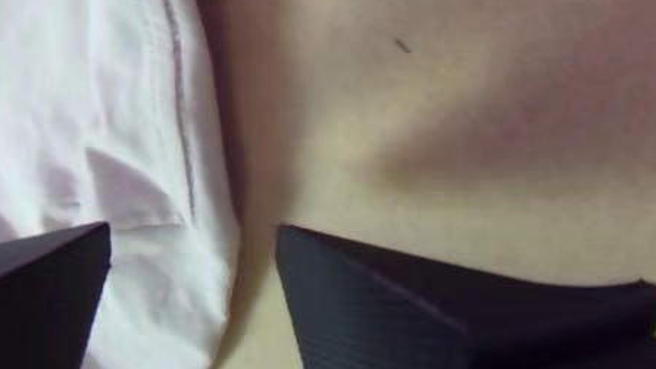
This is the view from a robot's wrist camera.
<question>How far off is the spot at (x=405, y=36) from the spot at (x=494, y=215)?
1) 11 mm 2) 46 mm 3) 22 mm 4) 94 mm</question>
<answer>2</answer>
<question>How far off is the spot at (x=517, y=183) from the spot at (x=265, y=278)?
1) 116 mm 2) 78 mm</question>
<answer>2</answer>
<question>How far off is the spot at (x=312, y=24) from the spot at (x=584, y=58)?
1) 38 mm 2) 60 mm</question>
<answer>2</answer>
